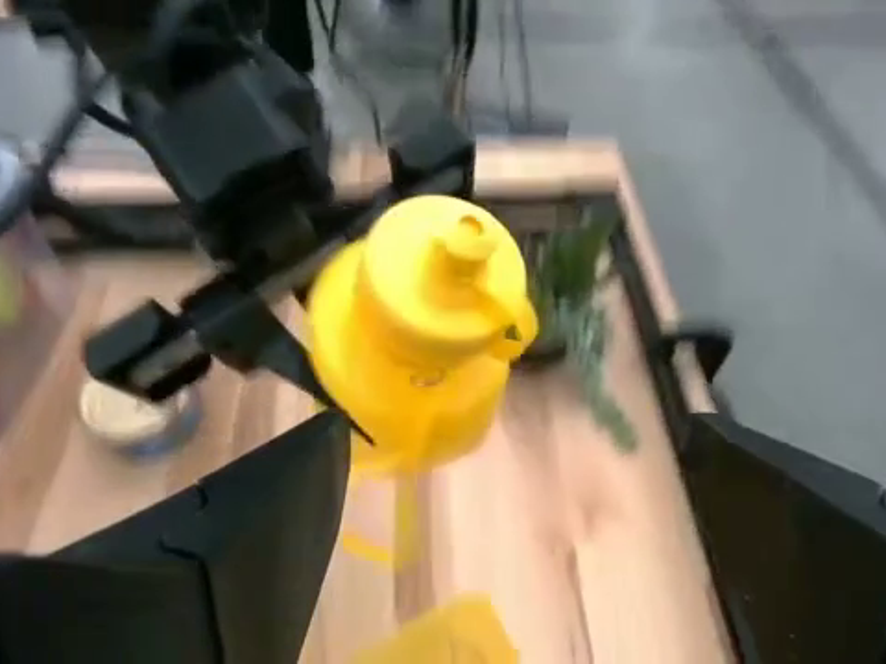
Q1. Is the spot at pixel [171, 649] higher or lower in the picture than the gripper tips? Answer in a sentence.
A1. In the picture, the spot at pixel [171, 649] appears lower than the gripper tips.

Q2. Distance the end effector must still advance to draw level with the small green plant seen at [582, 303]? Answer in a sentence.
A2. Along the tool axis, the small green plant seen at [582, 303] sits beyond the tool tip by 36.9 centimeters.

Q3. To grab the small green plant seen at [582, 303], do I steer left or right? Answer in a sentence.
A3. To grasp the small green plant seen at [582, 303], the jaws have to slide right.

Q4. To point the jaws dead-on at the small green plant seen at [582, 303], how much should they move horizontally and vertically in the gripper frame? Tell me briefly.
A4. You'd move 8.6 centimeters right and 9.0 centimeters down.

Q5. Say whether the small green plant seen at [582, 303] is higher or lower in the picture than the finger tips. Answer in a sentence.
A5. The small green plant seen at [582, 303] is higher in the picture.

